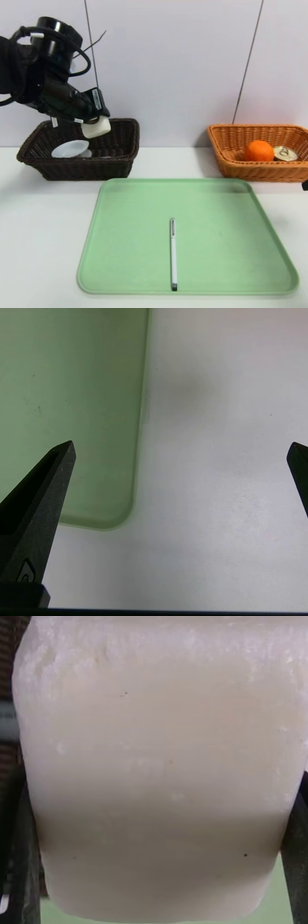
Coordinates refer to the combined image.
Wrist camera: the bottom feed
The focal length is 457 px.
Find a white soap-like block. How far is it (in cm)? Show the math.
Location: (161, 744)
Edges: (23, 757), (307, 757)
Size in pixels = 307 - 23 = 284 px
Actual size ~ 5.5 cm
Distance = focal length * actual size / size in pixels = 457 * 5.5 / 284 = 8.9 cm
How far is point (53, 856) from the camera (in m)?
0.10
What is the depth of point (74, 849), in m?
0.10
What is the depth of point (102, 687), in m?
0.08
